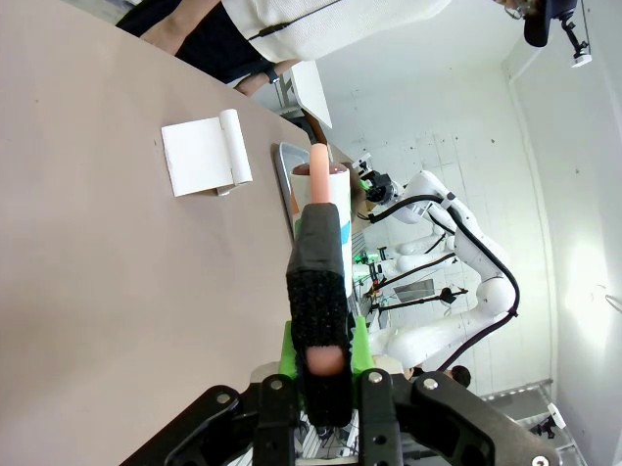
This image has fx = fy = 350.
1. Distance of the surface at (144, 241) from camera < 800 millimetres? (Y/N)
Y
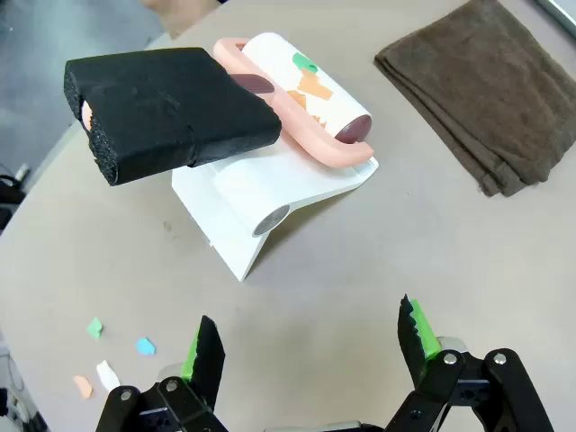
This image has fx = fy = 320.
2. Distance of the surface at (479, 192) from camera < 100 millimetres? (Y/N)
N
